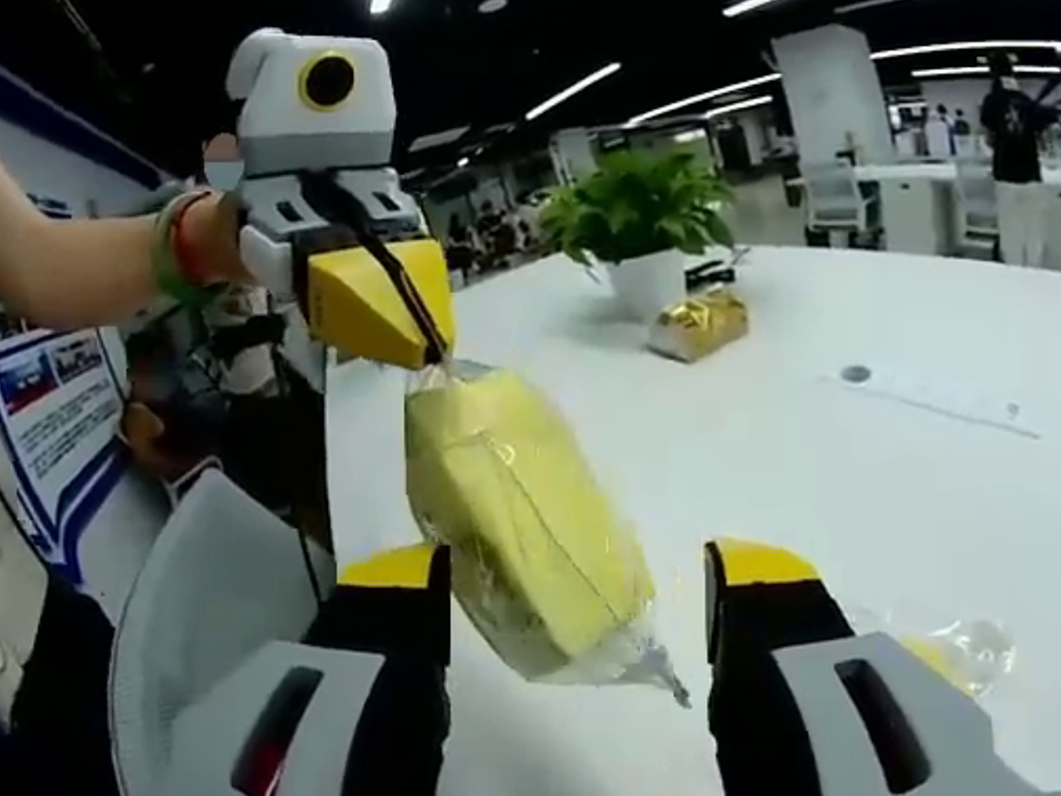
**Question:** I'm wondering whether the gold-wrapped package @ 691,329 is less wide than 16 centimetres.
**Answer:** Yes

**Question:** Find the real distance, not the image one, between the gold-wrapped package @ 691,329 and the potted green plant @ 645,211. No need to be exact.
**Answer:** 24 centimetres

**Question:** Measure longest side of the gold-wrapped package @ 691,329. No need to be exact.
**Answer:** 16 centimetres

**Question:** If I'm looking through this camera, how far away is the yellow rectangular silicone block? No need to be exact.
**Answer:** 10 centimetres

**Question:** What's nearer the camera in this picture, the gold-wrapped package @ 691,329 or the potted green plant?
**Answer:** The gold-wrapped package

